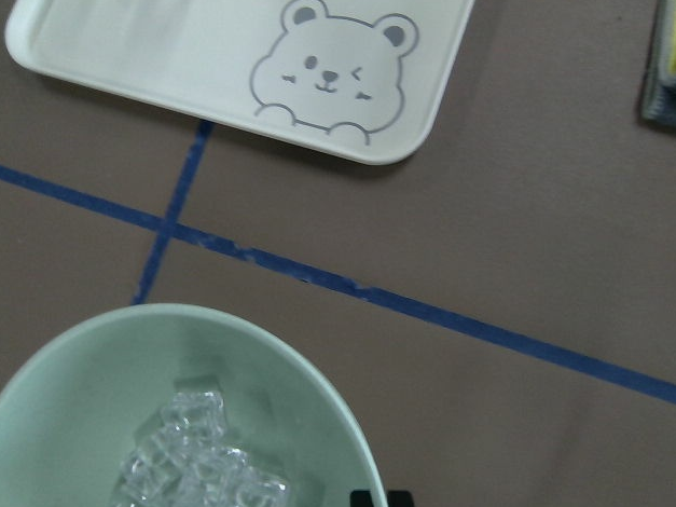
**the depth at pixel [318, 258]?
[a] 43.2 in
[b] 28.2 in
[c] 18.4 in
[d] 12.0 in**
d

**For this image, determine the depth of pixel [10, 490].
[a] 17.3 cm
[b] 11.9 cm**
a

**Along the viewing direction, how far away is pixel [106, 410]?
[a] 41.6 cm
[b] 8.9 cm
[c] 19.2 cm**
c

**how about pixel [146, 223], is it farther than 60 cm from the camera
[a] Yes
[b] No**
b

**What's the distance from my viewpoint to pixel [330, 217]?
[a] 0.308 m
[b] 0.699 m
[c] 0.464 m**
a

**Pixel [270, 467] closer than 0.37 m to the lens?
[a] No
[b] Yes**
b

